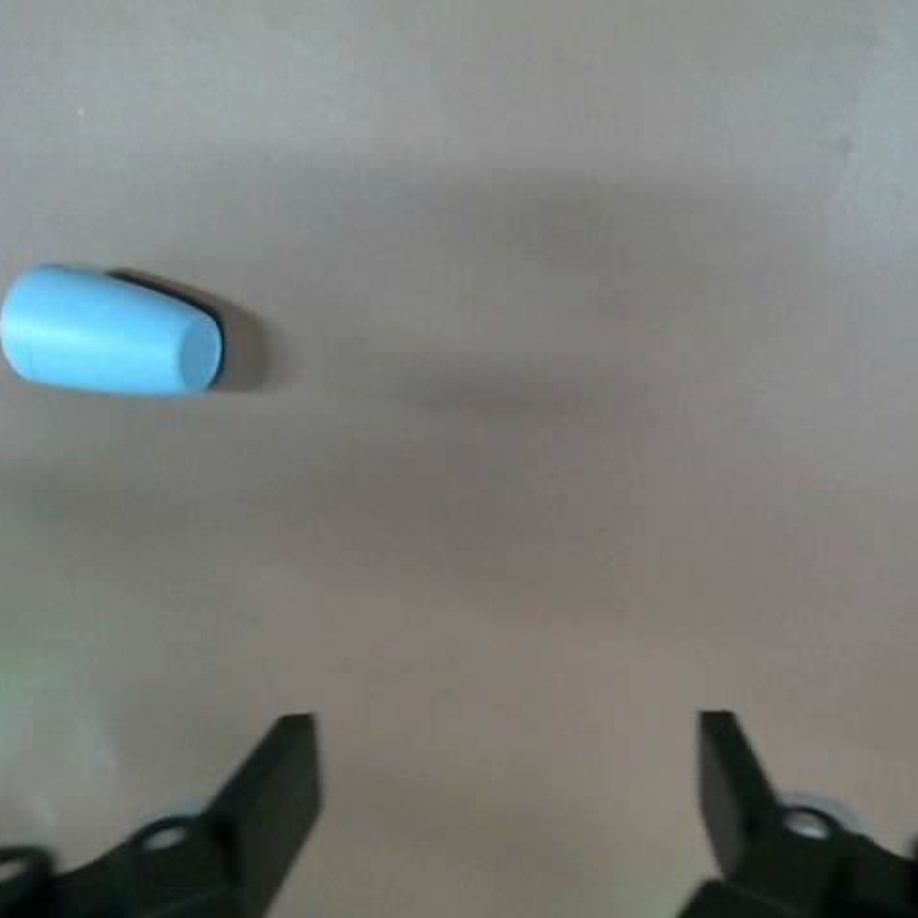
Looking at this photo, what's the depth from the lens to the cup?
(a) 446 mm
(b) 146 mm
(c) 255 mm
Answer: a
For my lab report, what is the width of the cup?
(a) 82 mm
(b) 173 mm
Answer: a
